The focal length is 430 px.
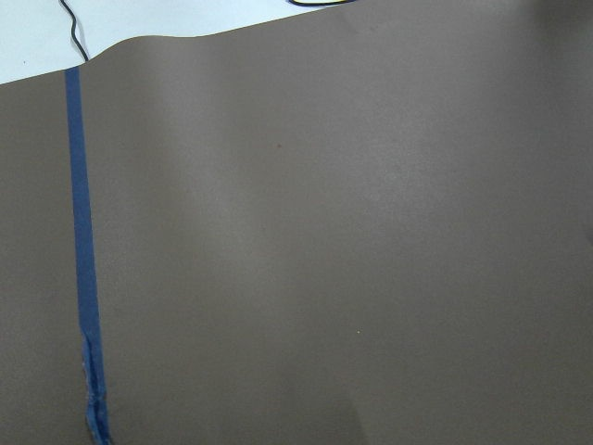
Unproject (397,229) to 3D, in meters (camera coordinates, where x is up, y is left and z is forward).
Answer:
(-0.002, -0.055, 0.236)

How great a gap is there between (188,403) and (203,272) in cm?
6.5

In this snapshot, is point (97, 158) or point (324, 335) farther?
point (97, 158)

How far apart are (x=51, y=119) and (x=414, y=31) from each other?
0.847 ft

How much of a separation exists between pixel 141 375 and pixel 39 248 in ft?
0.32

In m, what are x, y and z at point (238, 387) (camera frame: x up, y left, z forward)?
(-0.075, 0.027, 0.199)

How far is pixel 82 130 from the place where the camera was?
0.28 m

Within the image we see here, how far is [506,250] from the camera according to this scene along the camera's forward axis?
8.94 inches

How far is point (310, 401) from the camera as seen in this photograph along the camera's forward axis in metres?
0.20

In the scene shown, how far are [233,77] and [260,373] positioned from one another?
196 mm

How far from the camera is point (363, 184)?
0.823 feet

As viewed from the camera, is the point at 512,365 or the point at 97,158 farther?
the point at 97,158

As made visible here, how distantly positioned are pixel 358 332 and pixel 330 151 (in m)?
0.11

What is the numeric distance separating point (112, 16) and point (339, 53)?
13.17 inches

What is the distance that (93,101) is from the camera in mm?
289

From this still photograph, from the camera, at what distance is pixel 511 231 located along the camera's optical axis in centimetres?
23.3

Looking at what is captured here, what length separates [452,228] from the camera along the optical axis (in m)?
0.23

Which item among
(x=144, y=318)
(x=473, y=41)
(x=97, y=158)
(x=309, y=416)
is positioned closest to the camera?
(x=309, y=416)

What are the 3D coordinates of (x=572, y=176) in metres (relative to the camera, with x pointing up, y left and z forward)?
(0.028, -0.159, 0.248)

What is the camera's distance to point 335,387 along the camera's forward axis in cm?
19.8

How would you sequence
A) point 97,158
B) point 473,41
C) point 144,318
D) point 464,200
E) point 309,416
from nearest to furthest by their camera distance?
point 309,416
point 144,318
point 464,200
point 97,158
point 473,41

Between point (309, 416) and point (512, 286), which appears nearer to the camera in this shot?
point (309, 416)

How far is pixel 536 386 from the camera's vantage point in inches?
7.67
